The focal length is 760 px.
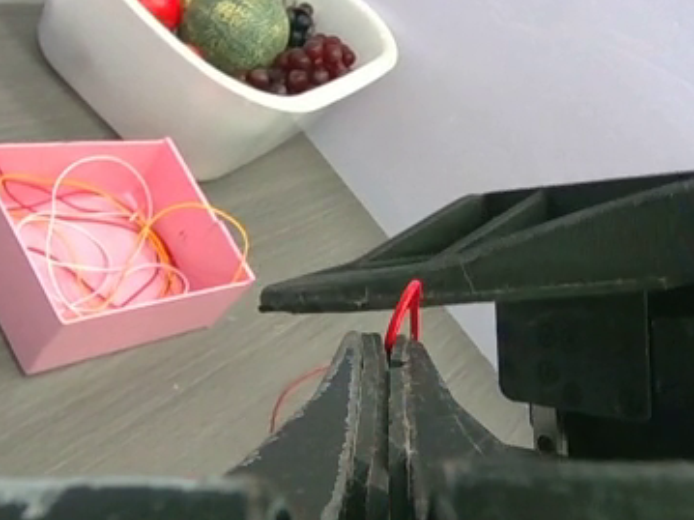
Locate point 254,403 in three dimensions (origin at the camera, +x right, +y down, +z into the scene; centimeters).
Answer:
(-7.6, 11.9, 63.9)

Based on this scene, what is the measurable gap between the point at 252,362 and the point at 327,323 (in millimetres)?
110

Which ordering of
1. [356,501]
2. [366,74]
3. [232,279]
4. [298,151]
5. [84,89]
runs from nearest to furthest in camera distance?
[356,501] → [232,279] → [84,89] → [366,74] → [298,151]

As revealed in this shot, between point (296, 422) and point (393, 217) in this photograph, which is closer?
point (296, 422)

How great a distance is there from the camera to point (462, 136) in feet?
2.87

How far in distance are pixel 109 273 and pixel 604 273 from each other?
52.7 cm

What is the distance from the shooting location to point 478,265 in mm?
159

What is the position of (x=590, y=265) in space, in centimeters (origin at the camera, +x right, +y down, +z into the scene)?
(5.0, 0.1, 15.4)

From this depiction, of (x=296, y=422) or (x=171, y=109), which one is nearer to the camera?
(x=296, y=422)

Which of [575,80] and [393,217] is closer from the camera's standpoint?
[575,80]

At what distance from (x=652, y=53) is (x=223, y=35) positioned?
43.6cm

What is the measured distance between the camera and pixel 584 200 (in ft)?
0.61

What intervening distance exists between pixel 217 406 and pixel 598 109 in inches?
19.35

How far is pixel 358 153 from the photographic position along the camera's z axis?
0.96 metres

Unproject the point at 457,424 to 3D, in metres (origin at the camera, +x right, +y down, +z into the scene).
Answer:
(0.014, 0.021, 0.096)

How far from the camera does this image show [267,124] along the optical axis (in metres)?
0.70

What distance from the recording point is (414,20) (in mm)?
871

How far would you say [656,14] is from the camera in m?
0.73

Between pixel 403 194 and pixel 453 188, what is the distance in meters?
0.07

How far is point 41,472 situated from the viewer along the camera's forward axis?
50.3cm

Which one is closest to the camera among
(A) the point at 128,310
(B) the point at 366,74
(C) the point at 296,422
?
(C) the point at 296,422

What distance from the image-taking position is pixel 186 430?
1.922 feet

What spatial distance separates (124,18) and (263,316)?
0.28 metres
